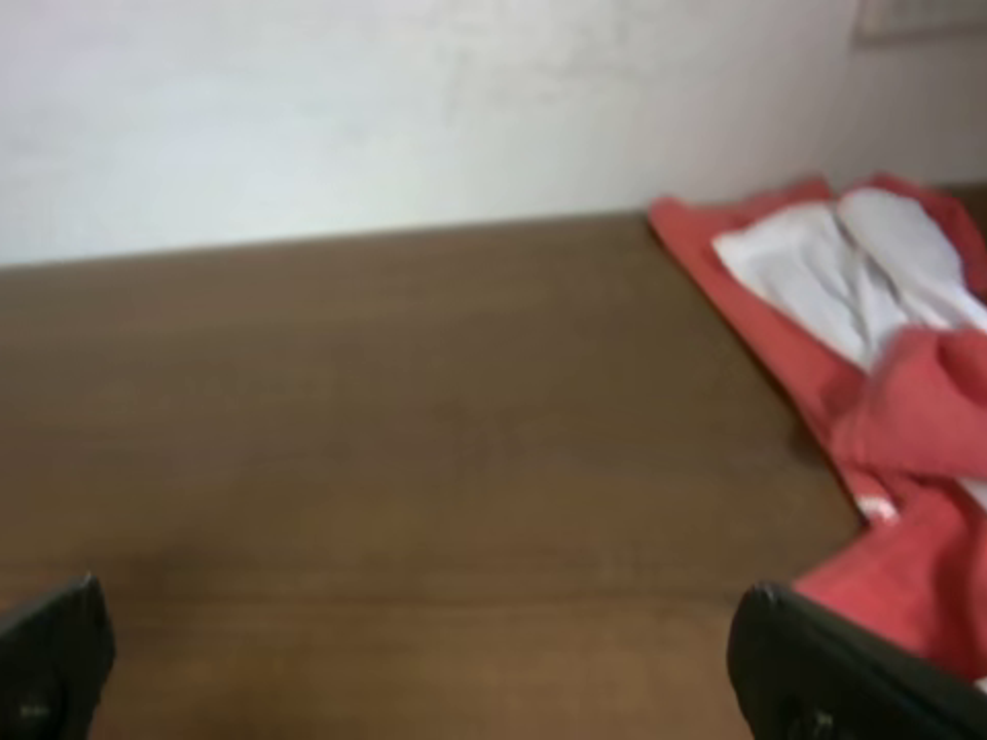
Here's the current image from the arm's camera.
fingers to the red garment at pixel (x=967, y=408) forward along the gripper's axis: 23 centimeters
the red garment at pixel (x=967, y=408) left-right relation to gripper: Right
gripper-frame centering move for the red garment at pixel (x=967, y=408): 28 centimeters right; 9 centimeters down
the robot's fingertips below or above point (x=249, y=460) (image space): Below
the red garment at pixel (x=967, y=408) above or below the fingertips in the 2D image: Above
